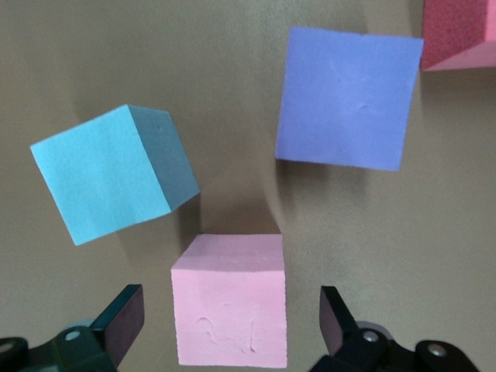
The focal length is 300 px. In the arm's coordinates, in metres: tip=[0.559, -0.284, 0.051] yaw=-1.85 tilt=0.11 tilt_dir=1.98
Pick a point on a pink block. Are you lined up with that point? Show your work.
Pink block: at (228, 278)
Where the gripper would land: (231, 302)
Gap right in the picture ≈ -0.001 m
Gap up in the picture ≈ 0.014 m
Picture right, in the arm's axes = (cos(yaw), sin(yaw)) = (cos(-1.85), sin(-1.85)) = (-0.276, -0.961)
Picture up, in the arm's axes = (-sin(yaw), cos(yaw)) = (0.961, -0.276)
Move = gap right × picture right + gap up × picture up = -0.001 × (-0.276, -0.961) + 0.014 × (0.961, -0.276) = (0.014, -0.003) m
New position = tip + move = (0.559, -0.284) + (0.014, -0.003) = (0.573, -0.287) m
Length of the move = √(0.014² + (-0.003)²) = 0.014 m
Lined up (within 0.02 m)? 0.014 < 0.02, so yes
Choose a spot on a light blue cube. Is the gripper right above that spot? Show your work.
Light blue cube: at (116, 170)
Where the gripper would land: (231, 302)
Gap right in the picture ≈ -0.057 m
Gap up in the picture ≈ 0.073 m
Picture right, in the arm's axes = (cos(yaw), sin(yaw)) = (cos(-1.85), sin(-1.85)) = (-0.276, -0.961)
Picture up, in the arm's axes = (-sin(yaw), cos(yaw)) = (0.961, -0.276)
Move = gap right × picture right + gap up × picture up = -0.057 × (-0.276, -0.961) + 0.073 × (0.961, -0.276) = (0.086, 0.035) m
New position = tip + move = (0.559, -0.284) + (0.086, 0.035) = (0.645, -0.249) m
Length of the move = √(0.086² + 0.035²) = 0.093 m
Lined up (within 0.02 m)? 0.093 ≥ 0.02, so no
